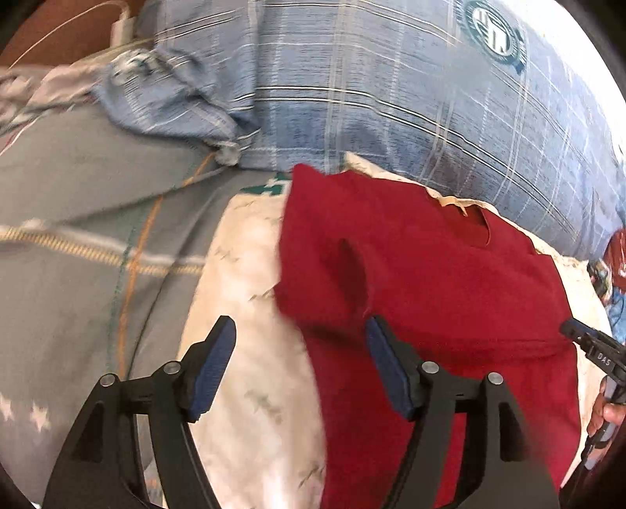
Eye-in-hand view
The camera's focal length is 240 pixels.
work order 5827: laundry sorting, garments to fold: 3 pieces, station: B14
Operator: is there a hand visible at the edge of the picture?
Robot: yes, on the right
Operator: camera to the small red T-shirt at column 423, row 274 distance pls
Robot: ~161 millimetres
Operator: Compute the norm of the vector from the small red T-shirt at column 423, row 274 to point column 99, row 289.
Robot: ~226 millimetres
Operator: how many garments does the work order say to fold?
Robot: it says to fold 3 pieces.
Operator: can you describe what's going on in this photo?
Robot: a dark red garment is laid out on a cream printed cloth, with grey fabric to the left and blue plaid fabric behind it. black gripper jaws reach in from the bottom, and a hand is holding another black tool at the right edge.
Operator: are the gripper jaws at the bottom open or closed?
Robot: open
